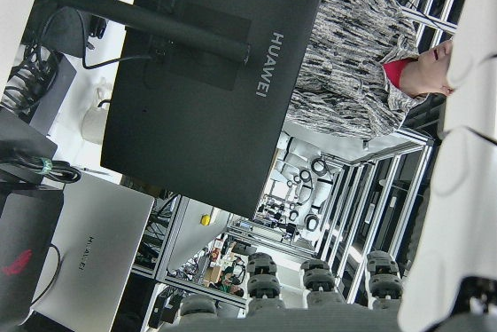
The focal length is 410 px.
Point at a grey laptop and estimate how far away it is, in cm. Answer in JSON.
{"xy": [104, 215], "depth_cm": 85.1}
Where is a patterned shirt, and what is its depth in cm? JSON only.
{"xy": [343, 97], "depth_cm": 135.5}
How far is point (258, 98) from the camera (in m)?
0.701
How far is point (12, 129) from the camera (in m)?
0.624
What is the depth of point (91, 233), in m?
0.855
